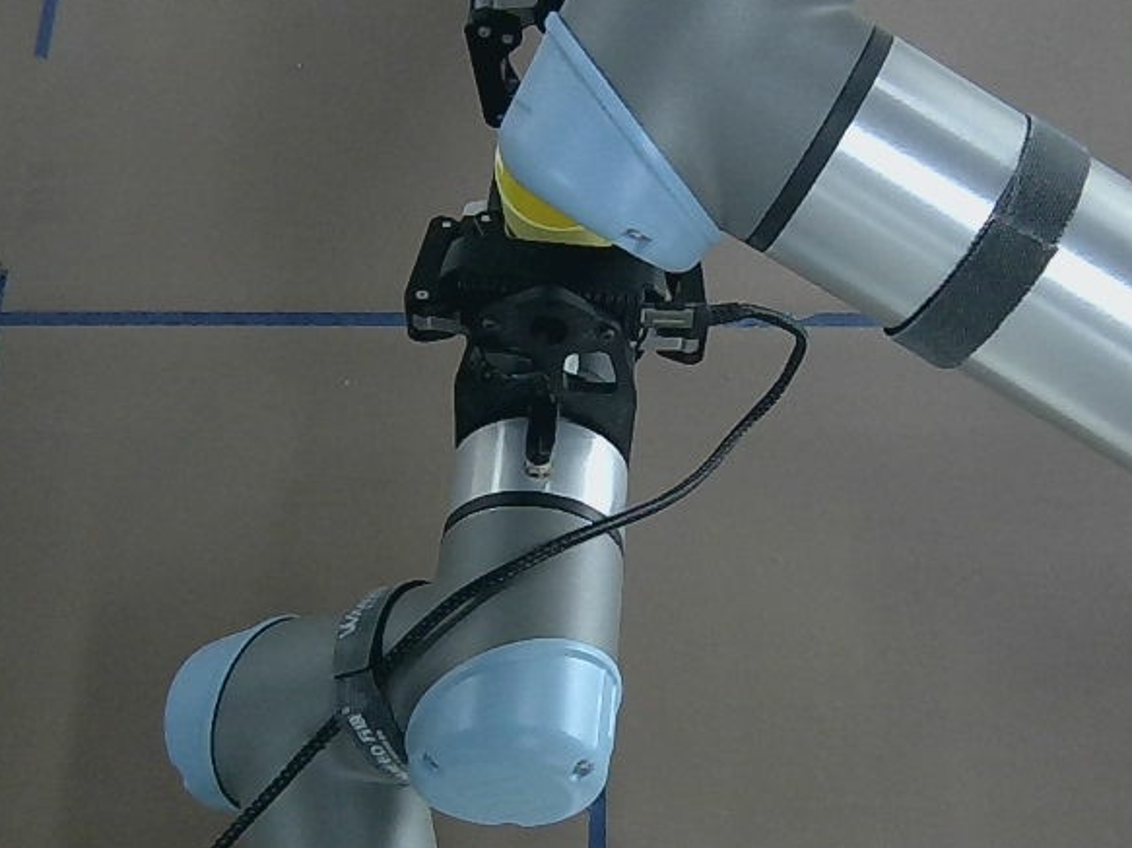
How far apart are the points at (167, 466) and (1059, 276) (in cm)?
62.8
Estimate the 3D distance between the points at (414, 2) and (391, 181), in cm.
15.2
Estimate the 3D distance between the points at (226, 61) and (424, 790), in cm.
66.4
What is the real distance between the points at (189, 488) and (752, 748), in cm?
38.5
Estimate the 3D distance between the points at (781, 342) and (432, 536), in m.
0.26
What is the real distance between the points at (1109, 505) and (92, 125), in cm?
73.2
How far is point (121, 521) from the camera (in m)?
0.85
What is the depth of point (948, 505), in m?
0.85
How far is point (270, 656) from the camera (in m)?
0.55
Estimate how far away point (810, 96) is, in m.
0.38
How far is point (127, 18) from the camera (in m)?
0.97
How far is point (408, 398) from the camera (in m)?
0.88
